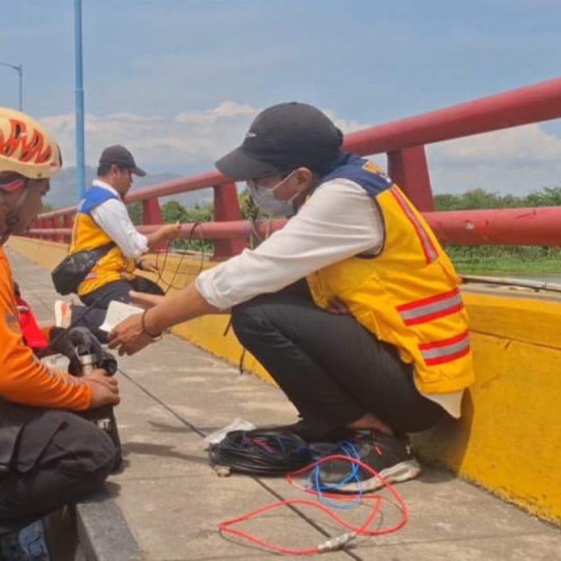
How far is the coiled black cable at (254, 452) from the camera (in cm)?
331.1
